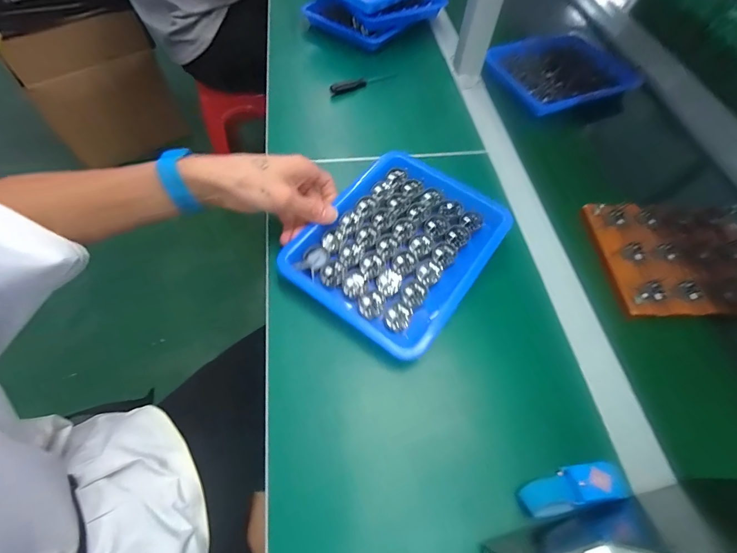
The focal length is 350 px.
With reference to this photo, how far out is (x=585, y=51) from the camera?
60.6cm

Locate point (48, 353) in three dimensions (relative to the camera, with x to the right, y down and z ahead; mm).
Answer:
(-997, 240, 1101)

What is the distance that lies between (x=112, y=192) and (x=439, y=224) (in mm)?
320

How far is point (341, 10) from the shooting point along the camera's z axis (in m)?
0.62

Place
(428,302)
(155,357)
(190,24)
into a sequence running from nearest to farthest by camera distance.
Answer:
(428,302), (190,24), (155,357)

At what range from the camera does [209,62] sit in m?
1.04

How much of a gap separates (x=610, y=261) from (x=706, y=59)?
936mm

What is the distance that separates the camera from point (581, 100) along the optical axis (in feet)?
1.82

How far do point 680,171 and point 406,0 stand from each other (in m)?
0.96

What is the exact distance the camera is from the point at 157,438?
45.8 centimetres

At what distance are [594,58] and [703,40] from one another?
626mm

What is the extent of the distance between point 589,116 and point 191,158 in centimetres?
61.7

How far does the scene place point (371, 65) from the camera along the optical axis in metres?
0.64

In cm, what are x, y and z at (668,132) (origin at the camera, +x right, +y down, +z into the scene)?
(85.6, -41.0, 100.9)

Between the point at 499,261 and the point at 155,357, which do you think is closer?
the point at 499,261

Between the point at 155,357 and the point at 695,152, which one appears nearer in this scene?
the point at 695,152

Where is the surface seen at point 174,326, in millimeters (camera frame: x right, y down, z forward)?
(-683, 176, 1240)

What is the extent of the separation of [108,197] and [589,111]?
26.89 inches

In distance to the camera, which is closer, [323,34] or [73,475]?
[73,475]

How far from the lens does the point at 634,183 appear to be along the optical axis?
110.1cm

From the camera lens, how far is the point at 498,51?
608mm

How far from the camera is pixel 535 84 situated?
0.57 meters

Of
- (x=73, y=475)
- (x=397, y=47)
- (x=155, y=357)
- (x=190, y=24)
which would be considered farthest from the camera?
(x=155, y=357)
